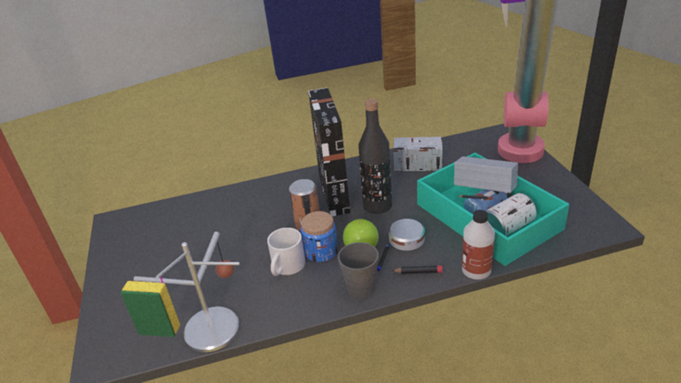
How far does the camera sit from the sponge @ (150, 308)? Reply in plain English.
Close to 0.97 metres.

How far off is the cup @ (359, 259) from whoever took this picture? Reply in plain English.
It's roughly 1.24 metres from the lens.

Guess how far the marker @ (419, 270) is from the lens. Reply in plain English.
It's about 1.25 metres away.

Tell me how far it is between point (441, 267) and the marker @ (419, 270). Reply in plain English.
Around 0.05 metres, point to point.

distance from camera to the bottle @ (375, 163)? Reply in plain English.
The camera is 1.36 metres from the bottle @ (375, 163).

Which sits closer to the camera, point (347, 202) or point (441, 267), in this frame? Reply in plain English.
point (441, 267)

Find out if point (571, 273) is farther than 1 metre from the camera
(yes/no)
Yes.

